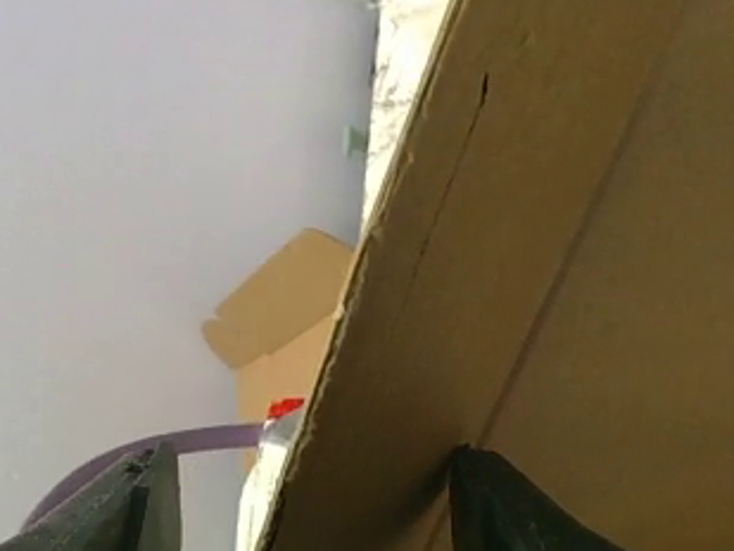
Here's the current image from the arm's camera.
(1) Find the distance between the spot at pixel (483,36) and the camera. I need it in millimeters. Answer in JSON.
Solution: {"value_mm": 100}
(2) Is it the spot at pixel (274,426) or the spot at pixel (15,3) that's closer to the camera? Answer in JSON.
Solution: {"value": "spot at pixel (274,426)"}
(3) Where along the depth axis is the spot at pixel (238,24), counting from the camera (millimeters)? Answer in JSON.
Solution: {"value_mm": 776}
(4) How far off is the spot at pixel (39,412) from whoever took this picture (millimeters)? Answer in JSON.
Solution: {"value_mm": 719}
